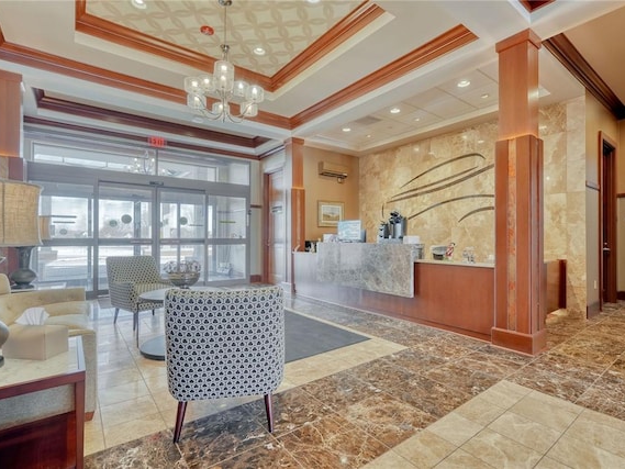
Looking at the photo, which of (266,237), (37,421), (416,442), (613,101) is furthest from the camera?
(266,237)

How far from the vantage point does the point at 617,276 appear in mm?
5549

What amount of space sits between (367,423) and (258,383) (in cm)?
75

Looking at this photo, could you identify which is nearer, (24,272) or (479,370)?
(479,370)

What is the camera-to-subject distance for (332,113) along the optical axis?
215 inches

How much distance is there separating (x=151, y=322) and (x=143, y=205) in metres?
3.32

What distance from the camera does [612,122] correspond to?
5.40m

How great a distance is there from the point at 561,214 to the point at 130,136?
785 cm

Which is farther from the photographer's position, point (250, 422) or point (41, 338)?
point (250, 422)

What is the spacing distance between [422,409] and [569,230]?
4.07 m

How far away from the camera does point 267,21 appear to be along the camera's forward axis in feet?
11.9

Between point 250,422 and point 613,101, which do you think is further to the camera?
point 613,101

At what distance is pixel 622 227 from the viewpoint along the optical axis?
5512mm

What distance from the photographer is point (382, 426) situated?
2040mm

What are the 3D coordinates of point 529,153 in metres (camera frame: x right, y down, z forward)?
(2.16, -0.81, 3.16)

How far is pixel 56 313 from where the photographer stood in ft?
10.1

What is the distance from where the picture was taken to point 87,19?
11.9 feet

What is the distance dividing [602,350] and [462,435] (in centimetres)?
245

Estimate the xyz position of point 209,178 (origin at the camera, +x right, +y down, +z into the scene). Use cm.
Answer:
(-246, -134, 784)

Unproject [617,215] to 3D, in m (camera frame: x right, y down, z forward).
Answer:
(5.35, -0.33, 5.53)

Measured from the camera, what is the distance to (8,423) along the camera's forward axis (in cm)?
158

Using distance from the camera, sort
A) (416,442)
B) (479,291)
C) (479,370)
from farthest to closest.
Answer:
1. (479,291)
2. (479,370)
3. (416,442)

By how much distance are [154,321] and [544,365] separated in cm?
462
